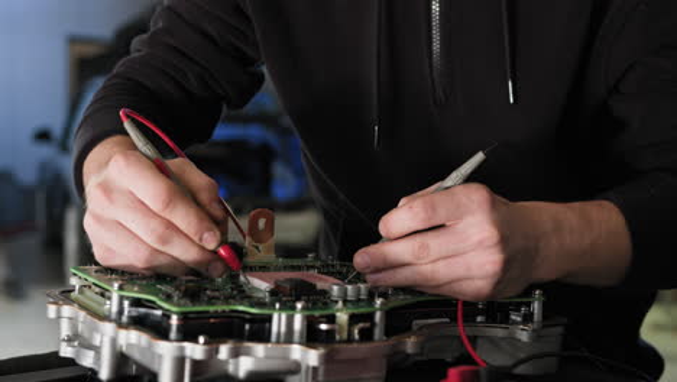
> What length does the green circuit board seen at <240, 290> have? [m]
0.320 meters
